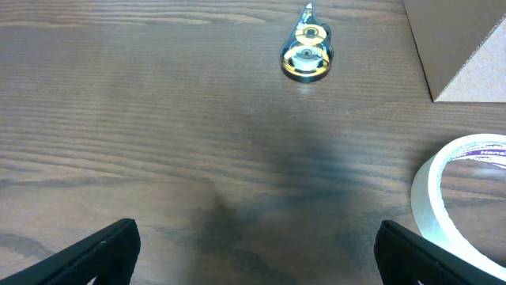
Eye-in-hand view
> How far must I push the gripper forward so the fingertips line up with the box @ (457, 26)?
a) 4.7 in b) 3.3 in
a
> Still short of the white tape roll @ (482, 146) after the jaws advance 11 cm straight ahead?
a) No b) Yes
a
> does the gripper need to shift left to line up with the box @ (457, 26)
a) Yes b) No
b
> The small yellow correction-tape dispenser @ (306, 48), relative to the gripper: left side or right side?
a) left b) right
b
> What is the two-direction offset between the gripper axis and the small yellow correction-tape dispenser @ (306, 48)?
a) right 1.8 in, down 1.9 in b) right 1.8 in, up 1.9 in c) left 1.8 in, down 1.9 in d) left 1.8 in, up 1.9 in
b
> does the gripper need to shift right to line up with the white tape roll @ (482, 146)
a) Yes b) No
a
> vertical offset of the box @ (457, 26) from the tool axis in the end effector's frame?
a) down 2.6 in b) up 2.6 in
b
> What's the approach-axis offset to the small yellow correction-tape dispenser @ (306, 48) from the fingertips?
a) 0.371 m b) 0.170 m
b
